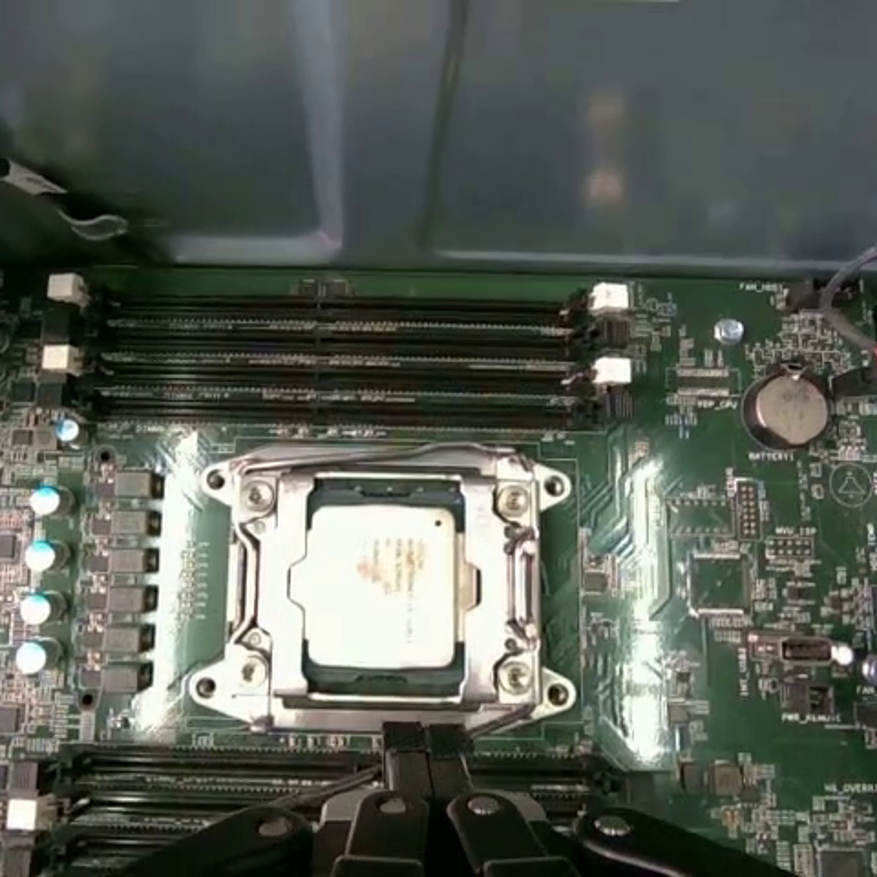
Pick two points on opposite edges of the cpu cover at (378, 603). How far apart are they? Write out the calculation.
Physical size ≈ 7.6 cm
Edges: (377, 730), (380, 447)
Size in pixels = sqrt((380 - 377)^2 + (730 - 447)^2) = 283 px
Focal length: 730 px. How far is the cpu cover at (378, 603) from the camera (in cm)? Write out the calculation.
Depth = focal length * physical size / size in pixels = 730 * 7.6 / 283 = 19.6 cm
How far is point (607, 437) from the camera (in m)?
0.20
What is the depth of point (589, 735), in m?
0.19
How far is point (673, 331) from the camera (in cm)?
21.0
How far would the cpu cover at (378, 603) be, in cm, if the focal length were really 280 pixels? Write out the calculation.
Depth = focal length * physical size / size in pixels = 280 * 7.6 / 283 = 7.5 cm
